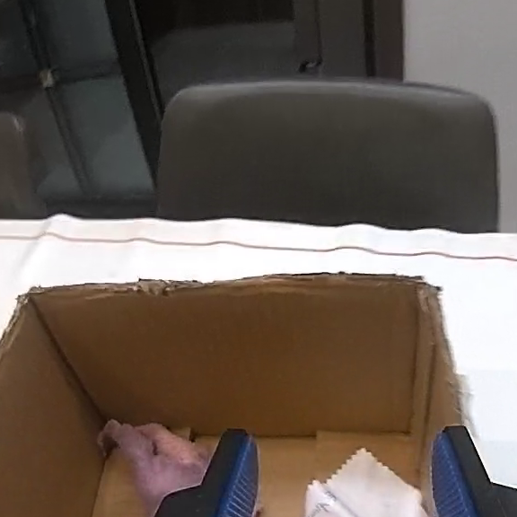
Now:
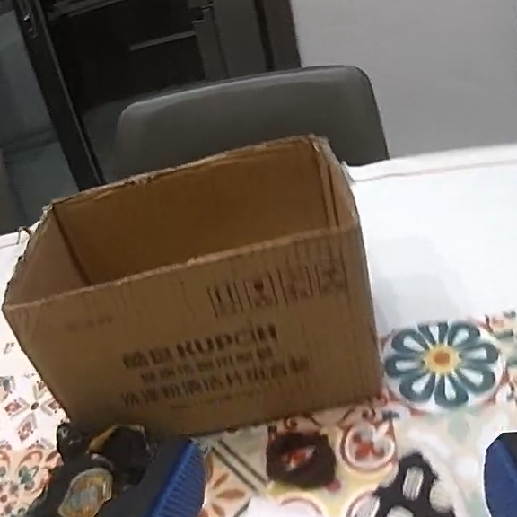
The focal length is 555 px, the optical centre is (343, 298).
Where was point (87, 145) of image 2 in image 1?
[153, 84]
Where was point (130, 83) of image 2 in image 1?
[217, 11]
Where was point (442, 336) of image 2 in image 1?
out of view
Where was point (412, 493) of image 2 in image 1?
out of view
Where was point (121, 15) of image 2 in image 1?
out of view
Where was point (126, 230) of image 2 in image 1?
[130, 341]
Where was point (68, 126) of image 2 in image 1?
[134, 60]
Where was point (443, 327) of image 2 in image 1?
out of view
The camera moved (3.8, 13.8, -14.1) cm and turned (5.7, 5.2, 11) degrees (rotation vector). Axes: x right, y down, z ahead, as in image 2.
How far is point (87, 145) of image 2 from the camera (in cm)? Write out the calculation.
Same point in image 1: (153, 84)
Lens distortion: too large to triangulate
Depth ≈ 158.1 cm
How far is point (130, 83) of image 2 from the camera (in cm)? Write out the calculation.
Same point in image 1: (217, 11)
Lens distortion: too large to triangulate
Depth ≈ 319.8 cm
